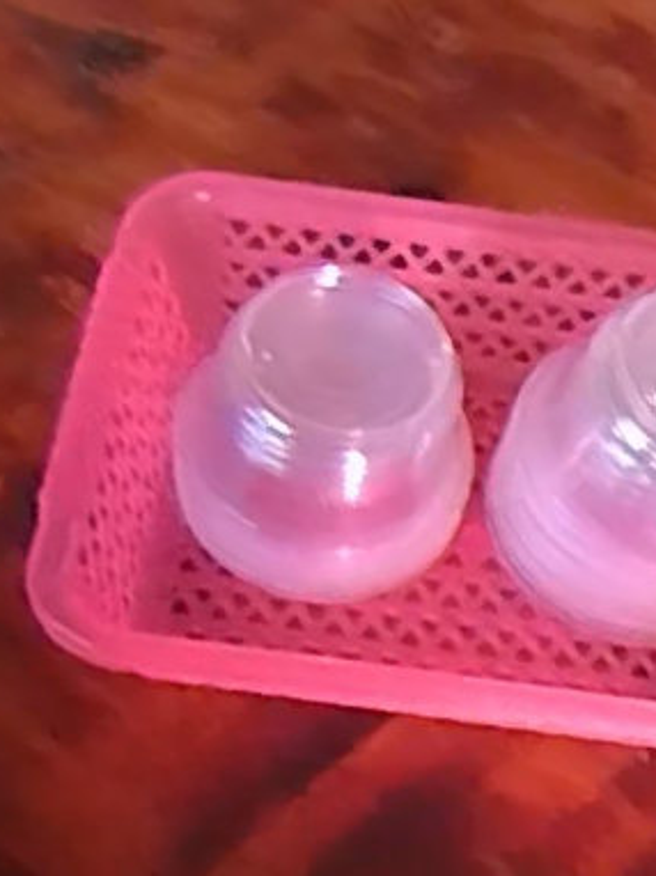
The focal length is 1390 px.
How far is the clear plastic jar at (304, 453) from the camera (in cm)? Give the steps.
Opposite edges: (321, 263), (321, 603)
Actual span ≈ 13.0 cm
Span in pixels = 603 - 263 = 340 px
Depth = focal length × actual span / span in pixels = 1390 × 13.0 / 340 = 53.1 cm
